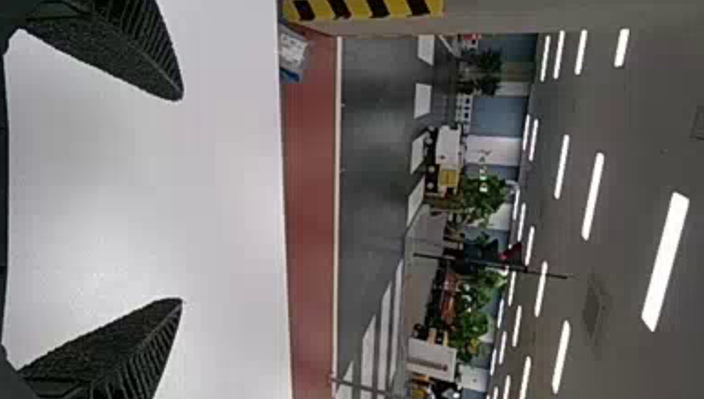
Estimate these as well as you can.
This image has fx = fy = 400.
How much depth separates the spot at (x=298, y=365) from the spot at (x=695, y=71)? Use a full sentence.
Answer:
Along the optical axis, the spot at (x=695, y=71) is offset behind the spot at (x=298, y=365) by 2.4 feet.
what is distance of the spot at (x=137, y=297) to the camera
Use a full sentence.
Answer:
From the lens, the spot at (x=137, y=297) is about 0.9 feet away.
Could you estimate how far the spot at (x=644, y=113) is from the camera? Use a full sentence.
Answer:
The distance from the camera to the spot at (x=644, y=113) is 14.5 feet.
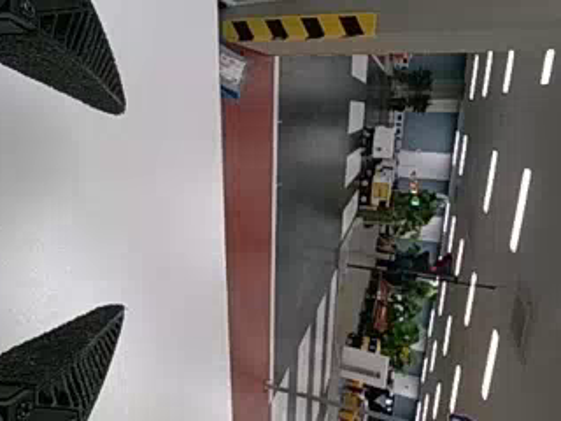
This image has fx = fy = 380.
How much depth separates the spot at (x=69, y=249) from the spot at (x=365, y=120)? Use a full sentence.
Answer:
Along the optical axis, the spot at (x=365, y=120) is offset behind the spot at (x=69, y=249) by 25.4 feet.
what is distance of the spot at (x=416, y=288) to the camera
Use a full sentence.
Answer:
From the lens, the spot at (x=416, y=288) is about 35.0 feet away.
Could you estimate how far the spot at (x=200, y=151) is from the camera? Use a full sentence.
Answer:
The distance from the camera to the spot at (x=200, y=151) is 1.3 feet.
